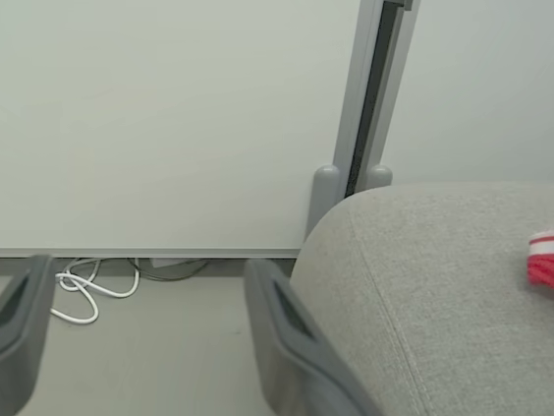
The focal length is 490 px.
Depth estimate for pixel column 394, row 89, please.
29.6 in
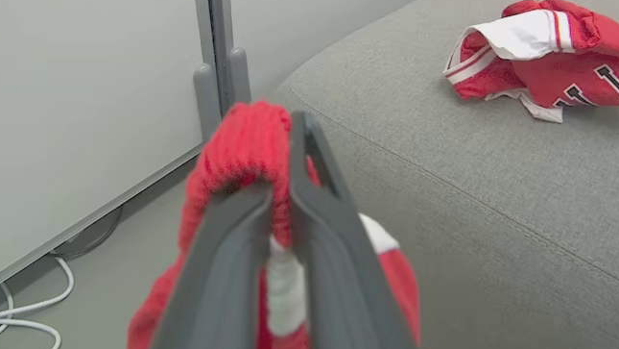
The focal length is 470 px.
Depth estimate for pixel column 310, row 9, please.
36.1 in
